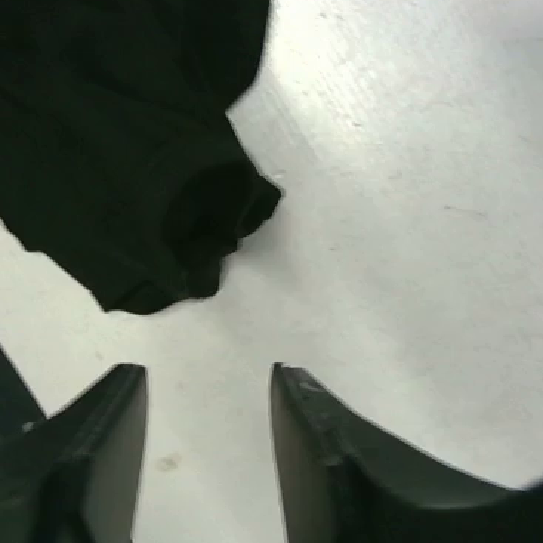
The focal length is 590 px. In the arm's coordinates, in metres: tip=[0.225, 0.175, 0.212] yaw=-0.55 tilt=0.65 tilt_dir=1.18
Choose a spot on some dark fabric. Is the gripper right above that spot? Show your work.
Dark fabric: pixel (80, 68)
Where the gripper would land: (246, 248)
Offset right in the picture ≈ -0.081 m
Offset up in the picture ≈ 0.098 m
Picture right, in the arm's axes = (cos(yaw), sin(yaw)) = (cos(-0.55), sin(-0.55)) = (0.853, -0.523)
Picture up, in the arm's axes = (-sin(yaw), cos(yaw)) = (0.523, 0.853)
Move = offset right · picture right + offset up · picture up = -0.081 · (0.853, -0.523) + 0.098 · (0.523, 0.853) = (-0.018, 0.126) m
Target = tip + move = (0.225, 0.175) + (-0.018, 0.126) = (0.207, 0.301) m
Length of the move = √((-0.018)² + 0.126²) = 0.127 m
Lined up (within 0.02 m)? 0.127 ≥ 0.02, so no
